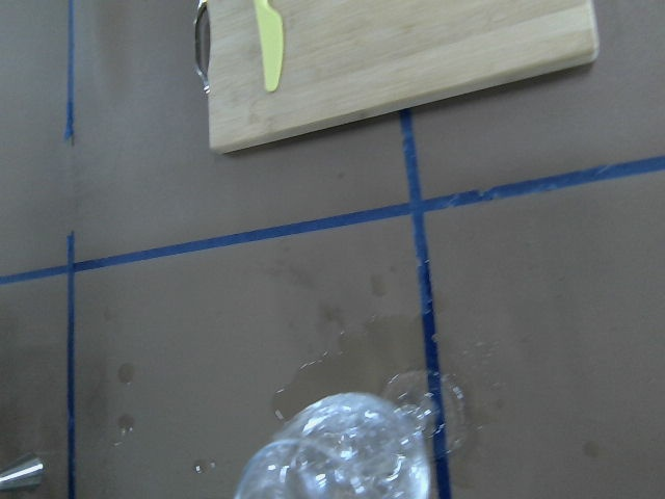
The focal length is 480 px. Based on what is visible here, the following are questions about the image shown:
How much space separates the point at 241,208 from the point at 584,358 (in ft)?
1.025

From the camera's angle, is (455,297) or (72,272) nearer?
(455,297)

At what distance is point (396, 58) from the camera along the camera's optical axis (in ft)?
1.288

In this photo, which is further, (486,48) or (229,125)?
(229,125)

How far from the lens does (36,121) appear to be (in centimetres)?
60.0

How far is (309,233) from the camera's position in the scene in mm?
427

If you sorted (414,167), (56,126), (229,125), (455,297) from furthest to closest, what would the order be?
(56,126) → (229,125) → (414,167) → (455,297)

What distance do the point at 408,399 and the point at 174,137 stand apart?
350 millimetres

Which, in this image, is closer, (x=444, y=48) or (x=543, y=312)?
(x=543, y=312)

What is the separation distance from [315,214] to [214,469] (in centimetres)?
25.1

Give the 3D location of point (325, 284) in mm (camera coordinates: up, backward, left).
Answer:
(-31, -415, 7)

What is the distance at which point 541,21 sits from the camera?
1.145 ft

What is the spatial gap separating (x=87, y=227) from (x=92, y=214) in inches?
0.62

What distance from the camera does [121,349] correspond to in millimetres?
503

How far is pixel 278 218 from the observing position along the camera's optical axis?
1.447 ft

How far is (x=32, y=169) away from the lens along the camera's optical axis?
59.3cm

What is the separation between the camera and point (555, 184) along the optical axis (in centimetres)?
34.9

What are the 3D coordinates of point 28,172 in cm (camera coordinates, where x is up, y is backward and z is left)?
(9.5, -59.6, 38.0)

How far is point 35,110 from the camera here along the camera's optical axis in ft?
1.980

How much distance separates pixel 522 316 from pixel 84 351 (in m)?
0.449

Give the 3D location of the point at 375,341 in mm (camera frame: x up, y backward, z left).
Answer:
(-76, -392, -34)

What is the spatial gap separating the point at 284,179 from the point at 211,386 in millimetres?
206

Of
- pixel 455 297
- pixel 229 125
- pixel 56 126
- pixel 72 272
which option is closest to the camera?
pixel 455 297
